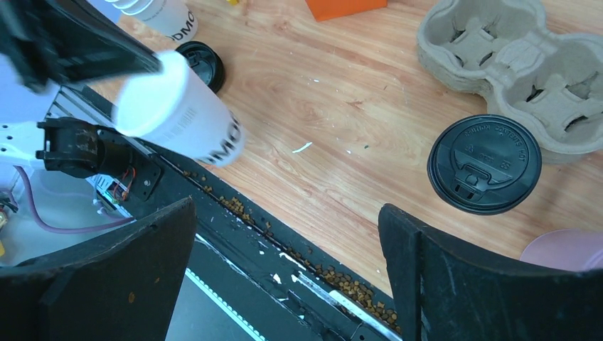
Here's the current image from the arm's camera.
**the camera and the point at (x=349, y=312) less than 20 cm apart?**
no

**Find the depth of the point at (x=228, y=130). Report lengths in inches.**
roughly 12.6 in

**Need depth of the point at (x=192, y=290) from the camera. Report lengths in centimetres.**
roughly 48.9 cm

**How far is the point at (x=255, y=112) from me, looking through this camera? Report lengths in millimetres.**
roughly 502 mm

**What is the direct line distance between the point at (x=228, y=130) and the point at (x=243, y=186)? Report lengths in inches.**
roughly 7.2 in

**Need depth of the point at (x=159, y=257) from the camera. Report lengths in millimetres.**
roughly 110 mm

